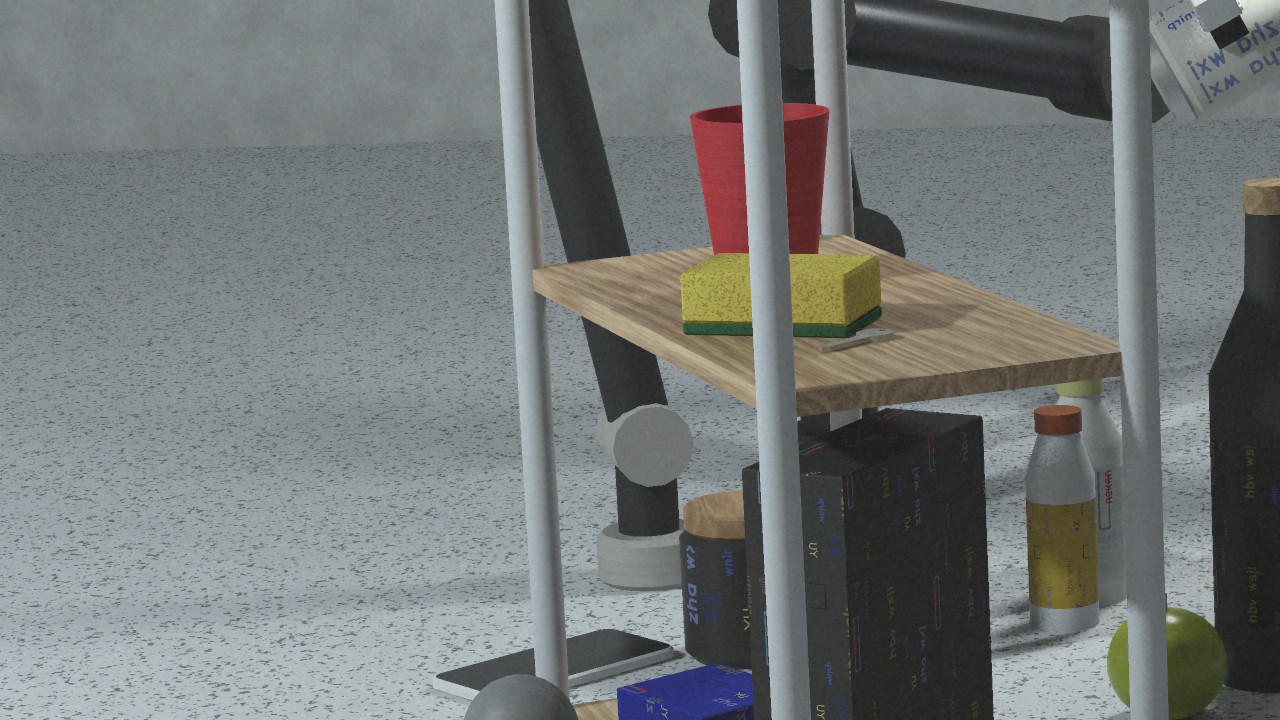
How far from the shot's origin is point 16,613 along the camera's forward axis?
268.5 centimetres

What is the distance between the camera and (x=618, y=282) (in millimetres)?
2237

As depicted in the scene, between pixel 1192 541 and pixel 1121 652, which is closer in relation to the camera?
pixel 1121 652

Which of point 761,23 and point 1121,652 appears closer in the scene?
point 761,23

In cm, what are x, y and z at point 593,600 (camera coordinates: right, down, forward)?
(-3.1, 16.1, 263.7)

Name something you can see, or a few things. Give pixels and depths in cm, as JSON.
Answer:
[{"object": "key", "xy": [859, 339], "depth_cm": 202.6}, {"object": "bottle", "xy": [1061, 524], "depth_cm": 248.7}]

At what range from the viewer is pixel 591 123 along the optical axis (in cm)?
260.2

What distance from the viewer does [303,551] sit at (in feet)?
9.225

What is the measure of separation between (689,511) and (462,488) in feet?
1.784

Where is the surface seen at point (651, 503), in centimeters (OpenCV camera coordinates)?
(0.8, 9.6, 265.3)

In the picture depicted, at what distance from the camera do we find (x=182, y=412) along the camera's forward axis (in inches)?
129.98

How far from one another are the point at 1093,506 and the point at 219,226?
74.85 inches

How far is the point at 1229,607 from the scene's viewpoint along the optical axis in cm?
235.2

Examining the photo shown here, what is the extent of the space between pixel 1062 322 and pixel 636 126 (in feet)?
8.817

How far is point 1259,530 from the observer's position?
2.328 m

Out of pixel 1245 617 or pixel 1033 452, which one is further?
pixel 1033 452

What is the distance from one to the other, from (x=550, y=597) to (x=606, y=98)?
2432 millimetres

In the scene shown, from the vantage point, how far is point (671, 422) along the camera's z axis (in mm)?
2636
